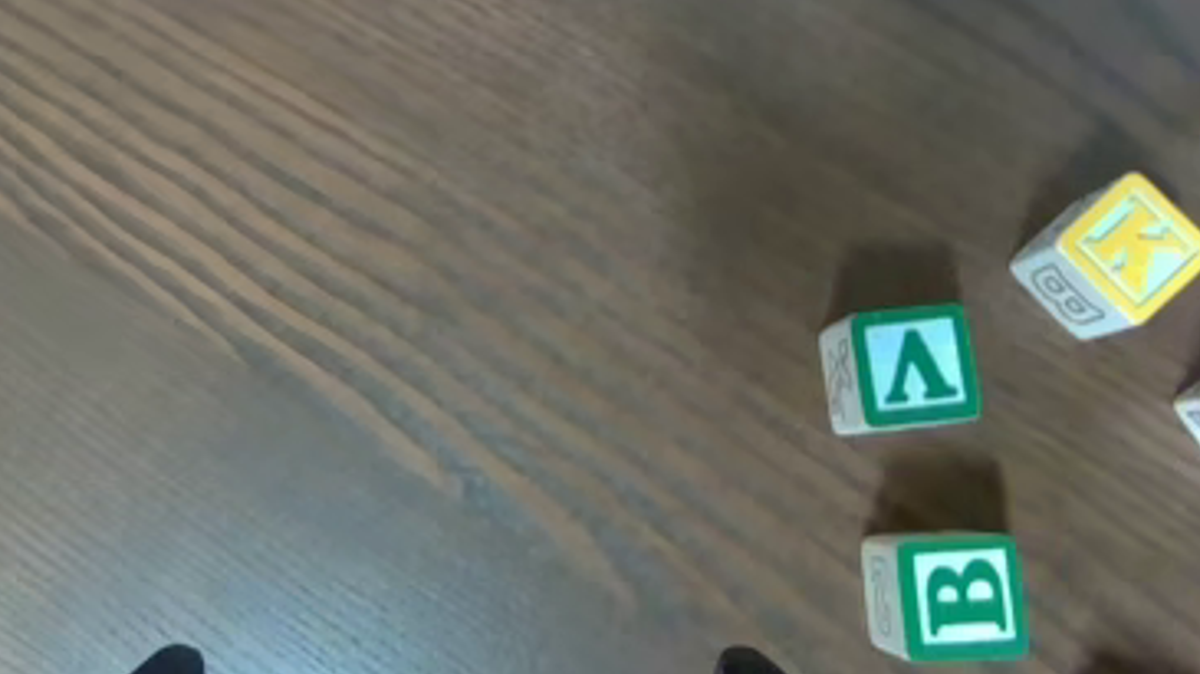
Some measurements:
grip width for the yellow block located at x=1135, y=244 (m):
0.030
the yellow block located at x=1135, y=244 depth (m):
0.275
